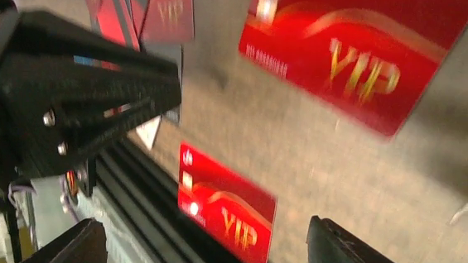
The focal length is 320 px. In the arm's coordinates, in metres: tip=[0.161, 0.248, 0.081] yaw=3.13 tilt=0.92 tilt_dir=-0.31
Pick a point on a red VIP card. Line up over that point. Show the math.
Red VIP card: at (168, 24)
Spot straight below the gripper: (336, 181)
Gap right in the picture: about -0.123 m
Gap up in the picture: about 0.074 m
Picture right, in the arm's axes = (cos(yaw), sin(yaw)) = (cos(3.13), sin(3.13)) = (-1.000, 0.012)
Picture up, in the arm's axes = (-sin(yaw), cos(yaw)) = (-0.012, -1.000)
Move = gap right * picture right + gap up * picture up = -0.123 * (-1.000, 0.012) + 0.074 * (-0.012, -1.000) = (0.122, -0.075) m
Goal = tip + move = (0.161, 0.248) + (0.122, -0.075) = (0.283, 0.173) m
Distance to move = sqrt(0.122^2 + (-0.075)^2) = 0.143 m
Lined up before moving (within 0.02 m)? 0.143 >= 0.02, so no
